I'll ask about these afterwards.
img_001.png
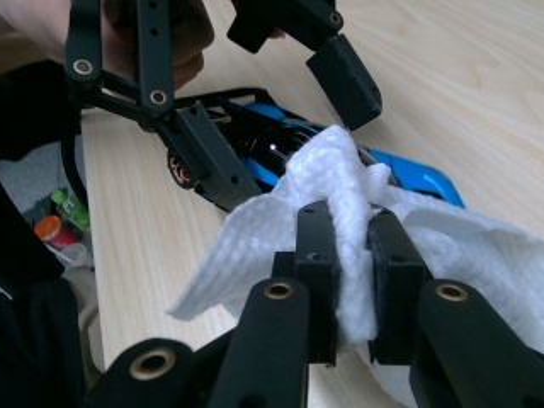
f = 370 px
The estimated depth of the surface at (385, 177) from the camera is 114 mm.
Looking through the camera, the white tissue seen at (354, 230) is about 90 mm away.
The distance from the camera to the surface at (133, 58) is 137 mm.
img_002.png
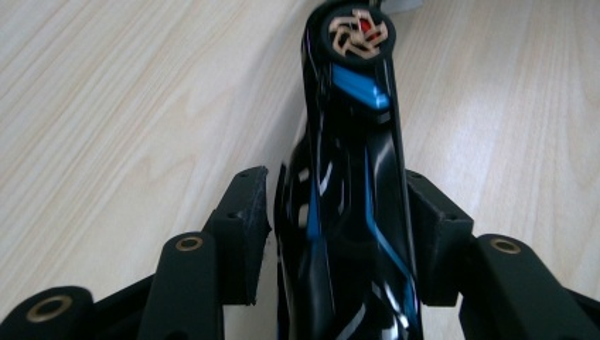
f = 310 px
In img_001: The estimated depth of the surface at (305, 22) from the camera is 160 mm.
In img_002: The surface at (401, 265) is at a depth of 63 mm.
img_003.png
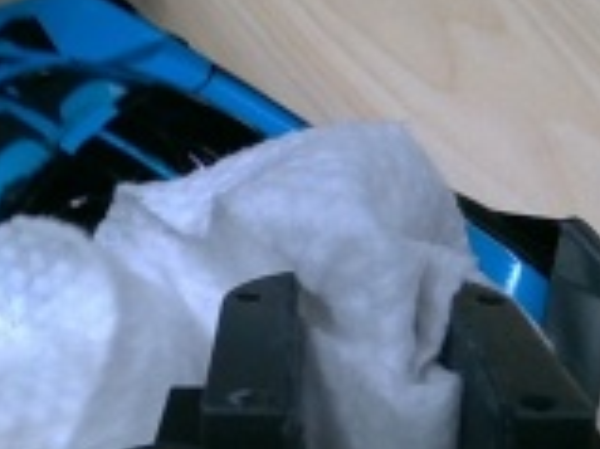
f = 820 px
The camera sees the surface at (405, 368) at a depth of 86 mm.
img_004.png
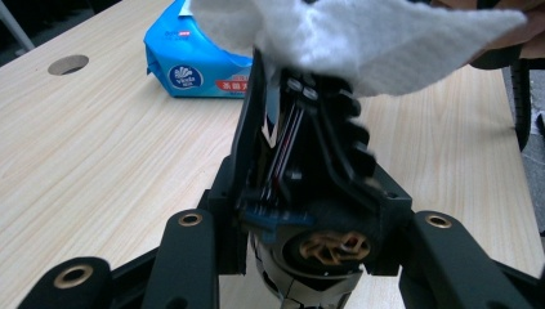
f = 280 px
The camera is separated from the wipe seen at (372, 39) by 66 mm.
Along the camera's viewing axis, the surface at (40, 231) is 210 mm out.
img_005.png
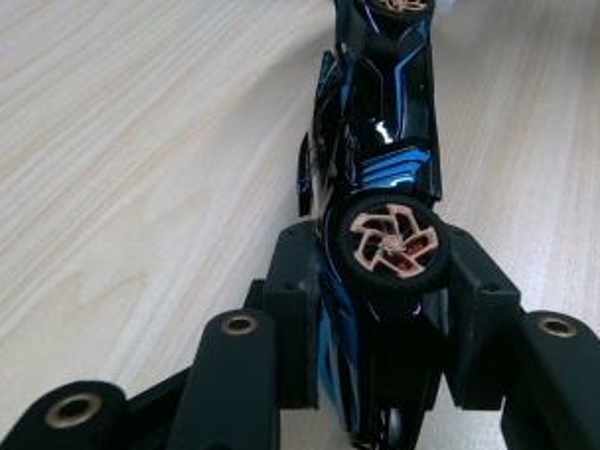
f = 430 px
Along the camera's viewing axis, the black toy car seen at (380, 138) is 87 mm out.
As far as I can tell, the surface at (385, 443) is 81 mm from the camera.
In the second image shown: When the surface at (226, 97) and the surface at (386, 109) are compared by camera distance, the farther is the surface at (226, 97).
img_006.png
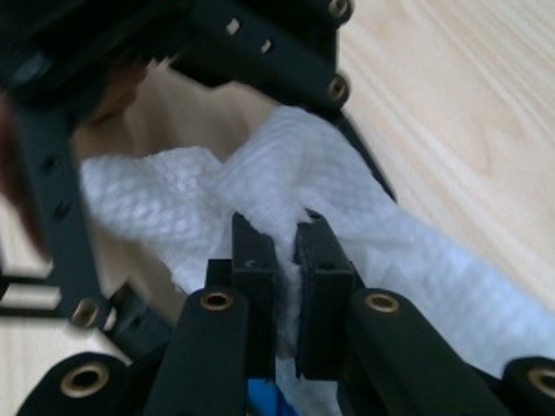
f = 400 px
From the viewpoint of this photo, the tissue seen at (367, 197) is 103 mm away.
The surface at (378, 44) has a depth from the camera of 184 mm.
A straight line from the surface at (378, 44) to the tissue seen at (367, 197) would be 111 mm long.
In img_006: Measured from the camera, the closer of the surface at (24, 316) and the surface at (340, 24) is the surface at (24, 316).
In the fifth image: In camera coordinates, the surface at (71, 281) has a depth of 155 mm.
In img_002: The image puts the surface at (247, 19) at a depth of 177 mm.
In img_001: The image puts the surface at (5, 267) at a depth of 413 mm.
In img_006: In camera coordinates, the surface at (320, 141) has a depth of 95 mm.
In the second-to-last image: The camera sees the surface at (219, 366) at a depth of 61 mm.
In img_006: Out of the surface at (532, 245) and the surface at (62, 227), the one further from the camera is the surface at (532, 245).
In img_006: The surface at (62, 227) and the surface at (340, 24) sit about 91 mm from each other.
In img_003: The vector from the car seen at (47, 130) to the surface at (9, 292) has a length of 66 mm.
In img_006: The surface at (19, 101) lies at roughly 71 mm from the camera.
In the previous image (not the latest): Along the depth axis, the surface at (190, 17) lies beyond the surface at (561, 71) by 44 mm.
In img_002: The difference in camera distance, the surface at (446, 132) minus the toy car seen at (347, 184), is 75 mm.
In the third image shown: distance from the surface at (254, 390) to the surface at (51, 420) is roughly 28 mm
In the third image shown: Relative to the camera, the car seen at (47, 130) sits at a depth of 150 mm.
